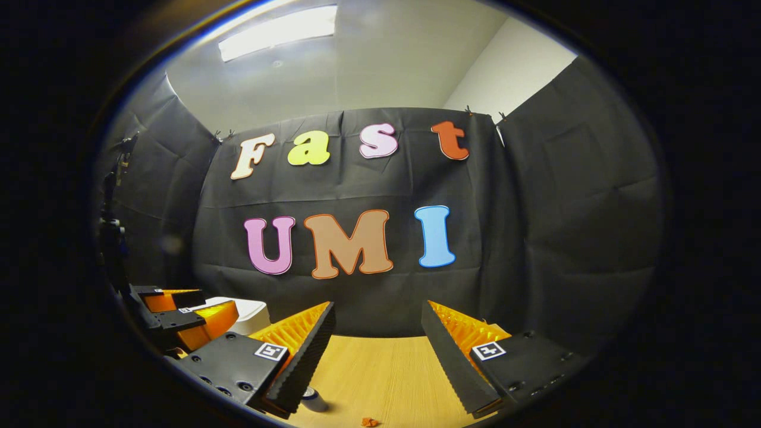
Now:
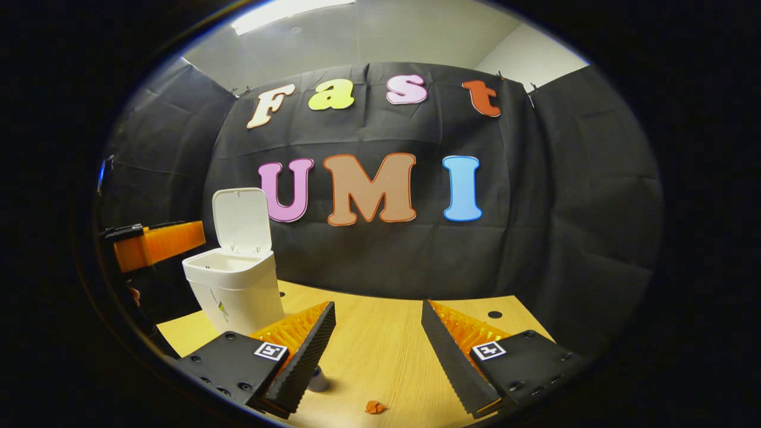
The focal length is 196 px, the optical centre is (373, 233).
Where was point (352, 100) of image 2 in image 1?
[328, 155]
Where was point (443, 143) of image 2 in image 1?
[414, 194]
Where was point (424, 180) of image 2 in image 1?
[398, 232]
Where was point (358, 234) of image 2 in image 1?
[340, 285]
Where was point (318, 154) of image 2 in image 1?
[299, 212]
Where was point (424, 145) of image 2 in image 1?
[396, 199]
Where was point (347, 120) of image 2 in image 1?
[324, 177]
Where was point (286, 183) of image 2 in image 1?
[271, 239]
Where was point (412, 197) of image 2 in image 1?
[388, 249]
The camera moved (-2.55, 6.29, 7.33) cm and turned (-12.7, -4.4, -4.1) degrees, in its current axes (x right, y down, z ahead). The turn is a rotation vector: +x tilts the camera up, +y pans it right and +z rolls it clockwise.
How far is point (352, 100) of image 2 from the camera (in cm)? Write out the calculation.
Match in image 1: (328, 155)
Lens distortion: too large to triangulate
Estimated depth ≈ 74.1 cm
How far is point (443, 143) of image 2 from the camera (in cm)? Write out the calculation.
Match in image 1: (414, 194)
Lens distortion: too large to triangulate
Estimated depth ≈ 71.0 cm
